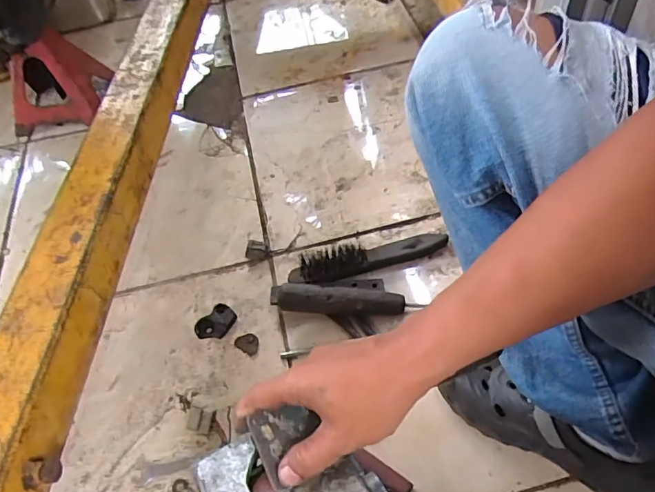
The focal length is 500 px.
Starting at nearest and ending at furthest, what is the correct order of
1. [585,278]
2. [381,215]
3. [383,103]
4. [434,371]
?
[585,278]
[434,371]
[381,215]
[383,103]

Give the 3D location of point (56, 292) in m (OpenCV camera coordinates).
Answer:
(-0.283, 0.050, 0.546)

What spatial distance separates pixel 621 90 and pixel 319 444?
0.309m

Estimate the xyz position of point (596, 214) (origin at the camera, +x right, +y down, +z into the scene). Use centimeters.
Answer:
(14.7, -1.7, 26.3)

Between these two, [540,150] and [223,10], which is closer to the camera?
[540,150]

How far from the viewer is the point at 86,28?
1.164 metres

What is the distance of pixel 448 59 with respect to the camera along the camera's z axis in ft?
1.158

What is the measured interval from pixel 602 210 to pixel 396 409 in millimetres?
171

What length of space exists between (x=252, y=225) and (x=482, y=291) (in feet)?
1.834

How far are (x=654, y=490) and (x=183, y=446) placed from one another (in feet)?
1.659

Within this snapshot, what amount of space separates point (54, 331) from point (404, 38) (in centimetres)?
88.2

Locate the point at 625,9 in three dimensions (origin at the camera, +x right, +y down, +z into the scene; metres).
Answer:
(0.433, -0.344, 0.703)

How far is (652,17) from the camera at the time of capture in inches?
33.73

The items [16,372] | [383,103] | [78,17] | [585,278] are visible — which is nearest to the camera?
[585,278]

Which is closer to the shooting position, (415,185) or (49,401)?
(49,401)

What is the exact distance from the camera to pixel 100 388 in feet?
2.168

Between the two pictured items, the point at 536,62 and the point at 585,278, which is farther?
the point at 536,62

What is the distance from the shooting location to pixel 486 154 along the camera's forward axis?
348 millimetres

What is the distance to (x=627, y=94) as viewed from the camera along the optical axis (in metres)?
0.318

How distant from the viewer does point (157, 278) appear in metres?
0.758

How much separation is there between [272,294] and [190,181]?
0.281 m

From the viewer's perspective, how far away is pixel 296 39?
116.2 centimetres

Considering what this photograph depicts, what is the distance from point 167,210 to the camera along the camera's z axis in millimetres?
830
